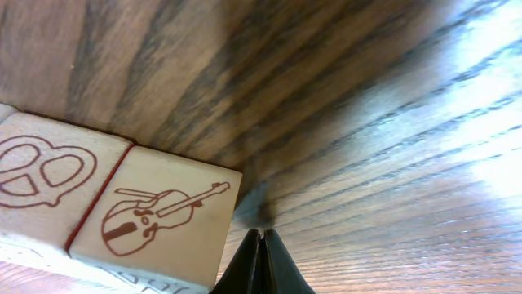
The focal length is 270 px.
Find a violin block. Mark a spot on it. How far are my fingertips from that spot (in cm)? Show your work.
Where the fingertips would meet: pixel (258, 243), depth ≈ 9.5 cm
Violin block: pixel (151, 237), depth ≈ 6.2 cm
Ahead = object depth − fingertip depth = 6.2 − 9.5 = -3.3 cm
Right of the fingertips ≈ -2.5 cm
Down from the fingertips ≈ -1.3 cm
Distance = √(ahead² + right² + down²) = √((-3.3)² + (-2.5)² + (-1.3)²) = 4.3 cm
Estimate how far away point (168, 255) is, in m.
0.061
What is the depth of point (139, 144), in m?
0.072
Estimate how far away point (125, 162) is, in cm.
6.9
